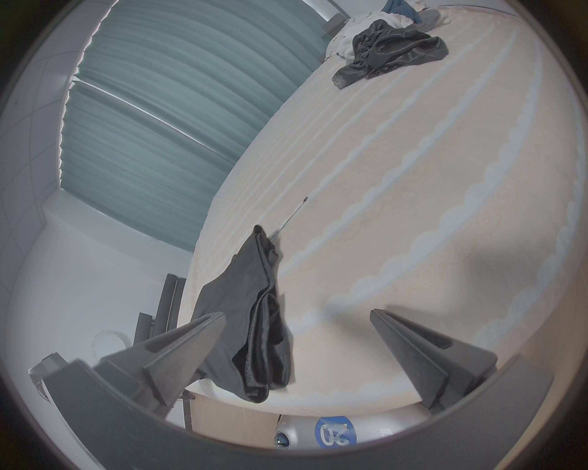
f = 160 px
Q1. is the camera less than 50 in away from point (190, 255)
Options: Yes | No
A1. No

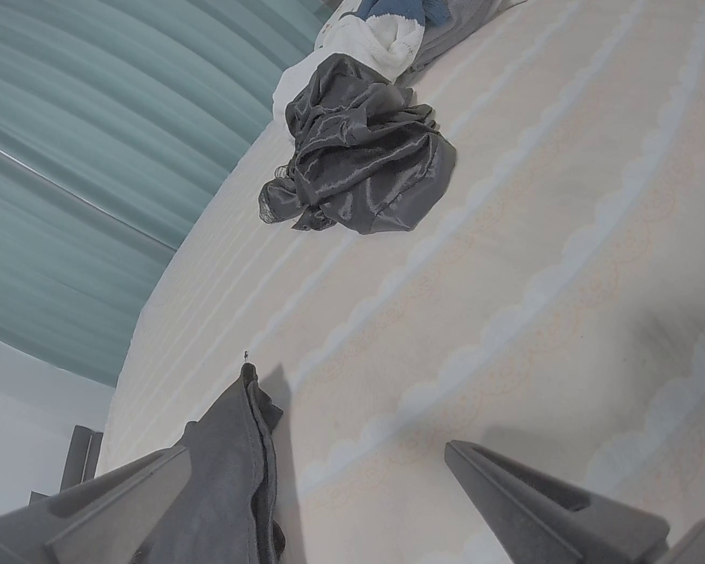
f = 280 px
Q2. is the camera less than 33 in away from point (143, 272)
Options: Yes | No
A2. No

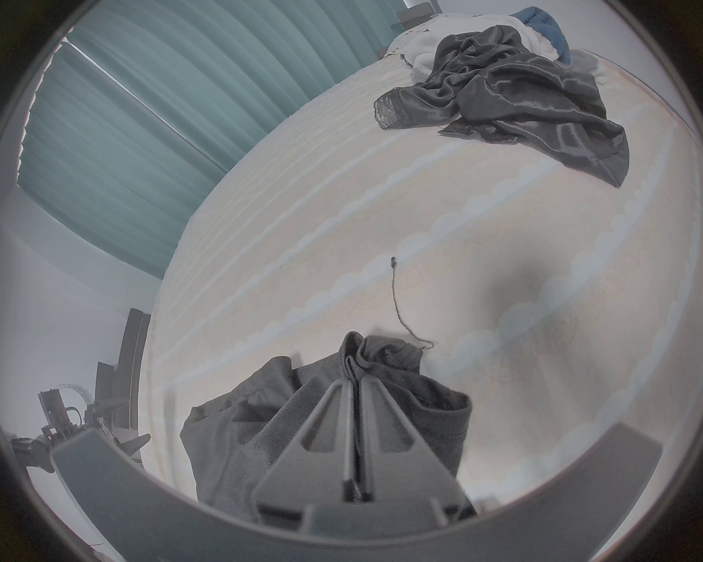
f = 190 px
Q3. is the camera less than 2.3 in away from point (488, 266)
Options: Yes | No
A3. No

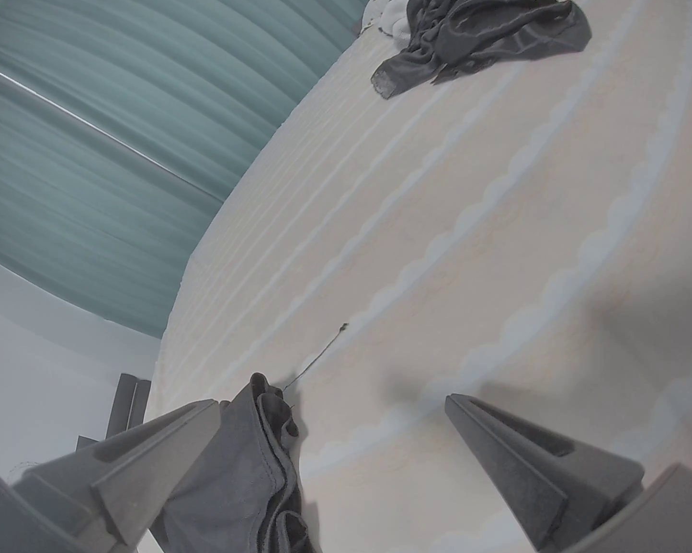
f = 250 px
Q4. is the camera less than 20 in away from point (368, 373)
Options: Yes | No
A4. Yes

